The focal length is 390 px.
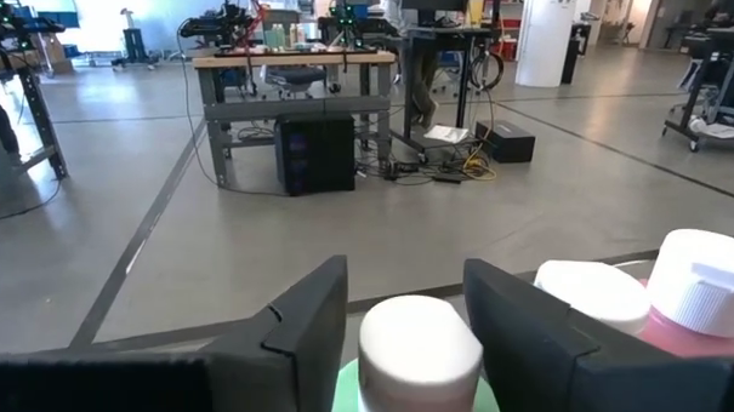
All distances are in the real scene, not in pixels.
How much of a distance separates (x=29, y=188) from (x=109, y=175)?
0.456 m

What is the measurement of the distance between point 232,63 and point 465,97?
178.6 centimetres

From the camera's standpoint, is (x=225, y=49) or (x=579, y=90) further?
(x=579, y=90)

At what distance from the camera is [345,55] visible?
2396 millimetres

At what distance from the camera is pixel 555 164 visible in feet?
9.745

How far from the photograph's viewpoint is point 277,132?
2.359 metres

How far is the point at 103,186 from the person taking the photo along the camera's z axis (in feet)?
8.691

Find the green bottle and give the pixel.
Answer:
(343, 400)

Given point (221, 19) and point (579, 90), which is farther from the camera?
point (579, 90)

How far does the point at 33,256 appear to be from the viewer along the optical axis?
1.918 meters

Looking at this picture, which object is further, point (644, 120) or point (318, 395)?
point (644, 120)

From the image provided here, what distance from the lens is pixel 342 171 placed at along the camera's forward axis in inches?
99.69

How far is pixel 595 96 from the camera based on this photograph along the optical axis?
5007 millimetres

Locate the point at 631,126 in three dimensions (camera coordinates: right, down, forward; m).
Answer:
(2.607, -0.783, 3.807)

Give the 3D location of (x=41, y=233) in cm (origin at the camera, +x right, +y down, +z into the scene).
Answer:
(-174.5, 14.7, 210.5)

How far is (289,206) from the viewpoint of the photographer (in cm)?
238.3

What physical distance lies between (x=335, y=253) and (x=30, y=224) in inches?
68.47

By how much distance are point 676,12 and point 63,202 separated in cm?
799.7
